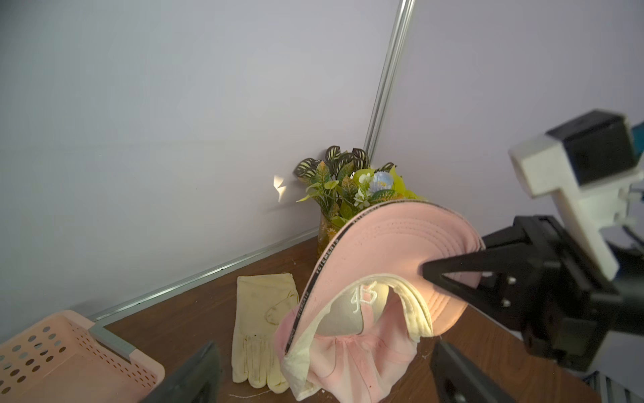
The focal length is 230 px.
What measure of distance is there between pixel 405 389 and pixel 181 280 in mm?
501

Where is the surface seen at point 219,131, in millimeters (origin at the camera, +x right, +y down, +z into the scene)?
(-189, -149, 415)

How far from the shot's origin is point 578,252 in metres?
0.16

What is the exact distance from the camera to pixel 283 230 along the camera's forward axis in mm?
649

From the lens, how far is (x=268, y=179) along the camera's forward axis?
53.6 centimetres

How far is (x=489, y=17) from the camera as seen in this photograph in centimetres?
47.3

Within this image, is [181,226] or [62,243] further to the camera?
[181,226]

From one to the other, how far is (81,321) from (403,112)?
0.79 metres

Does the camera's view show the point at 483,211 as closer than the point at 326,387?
No

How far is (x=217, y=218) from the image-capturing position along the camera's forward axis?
1.636ft

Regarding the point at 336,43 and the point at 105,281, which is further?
the point at 336,43

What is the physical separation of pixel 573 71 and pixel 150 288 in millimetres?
899

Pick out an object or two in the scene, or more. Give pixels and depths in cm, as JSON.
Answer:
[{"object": "cream glove", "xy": [261, 328], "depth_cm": 44.3}]

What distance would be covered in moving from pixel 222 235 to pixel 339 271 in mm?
430

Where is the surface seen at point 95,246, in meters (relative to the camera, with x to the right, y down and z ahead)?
(-0.376, 0.042, 0.373)

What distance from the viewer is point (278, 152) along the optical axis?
0.52 m

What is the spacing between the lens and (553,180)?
13.7 cm

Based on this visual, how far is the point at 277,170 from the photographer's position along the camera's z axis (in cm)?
54.0
